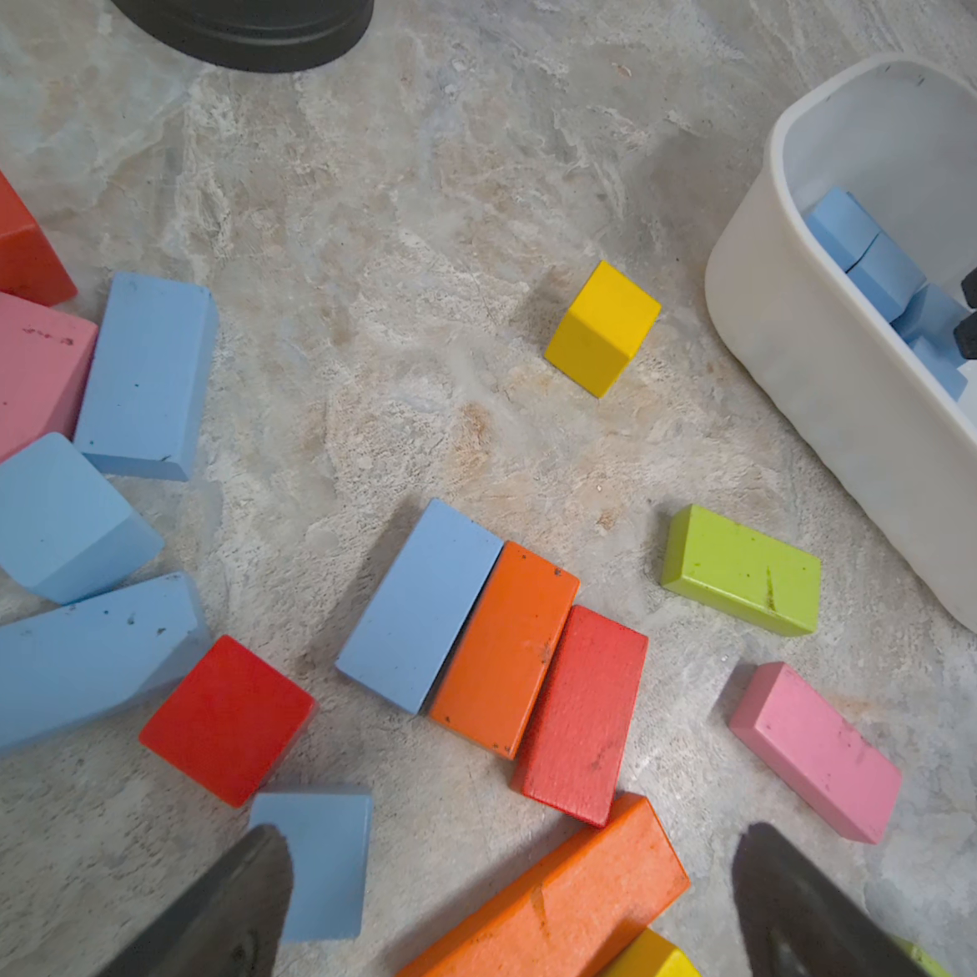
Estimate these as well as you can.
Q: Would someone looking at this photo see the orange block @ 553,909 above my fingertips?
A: No.
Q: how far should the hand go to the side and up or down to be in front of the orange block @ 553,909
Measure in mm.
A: right 10 and down 73
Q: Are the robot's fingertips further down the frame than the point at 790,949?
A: No.
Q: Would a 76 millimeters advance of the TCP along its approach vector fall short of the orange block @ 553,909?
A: No.
